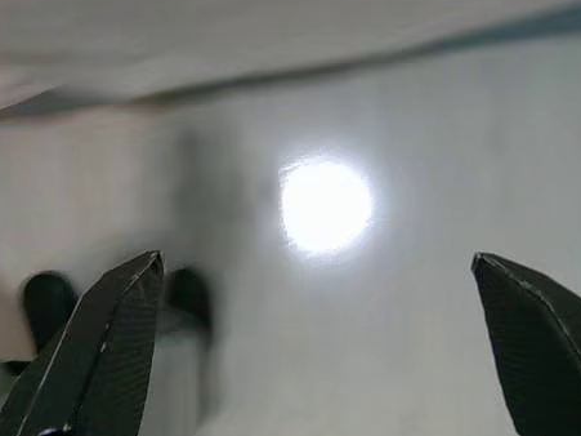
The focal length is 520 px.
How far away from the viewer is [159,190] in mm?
631

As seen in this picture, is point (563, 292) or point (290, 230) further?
point (290, 230)

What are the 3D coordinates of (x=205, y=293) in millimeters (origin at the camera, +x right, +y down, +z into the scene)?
(-105, 92, 644)

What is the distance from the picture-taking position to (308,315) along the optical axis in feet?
2.145

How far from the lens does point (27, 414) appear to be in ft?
0.226

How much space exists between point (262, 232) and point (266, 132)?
12.3 centimetres

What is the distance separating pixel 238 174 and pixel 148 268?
539mm

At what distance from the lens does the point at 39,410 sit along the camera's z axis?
0.069 meters

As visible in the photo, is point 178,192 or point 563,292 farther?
point 178,192

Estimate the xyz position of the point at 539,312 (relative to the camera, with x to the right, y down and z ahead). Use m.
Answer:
(0.042, 0.016, 0.089)

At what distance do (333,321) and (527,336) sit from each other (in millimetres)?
573

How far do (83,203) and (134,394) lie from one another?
58.5 centimetres

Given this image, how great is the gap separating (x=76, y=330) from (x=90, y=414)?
0.046ft

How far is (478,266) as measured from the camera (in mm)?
116

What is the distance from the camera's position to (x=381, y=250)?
65.0 centimetres

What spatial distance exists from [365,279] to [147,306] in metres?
0.566

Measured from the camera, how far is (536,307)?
90 mm

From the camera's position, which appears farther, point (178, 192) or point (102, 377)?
point (178, 192)

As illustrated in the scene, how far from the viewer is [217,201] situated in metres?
0.639

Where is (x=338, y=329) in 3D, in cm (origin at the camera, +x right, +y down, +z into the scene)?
(5.8, 13.8, 65.6)

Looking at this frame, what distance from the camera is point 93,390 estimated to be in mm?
74
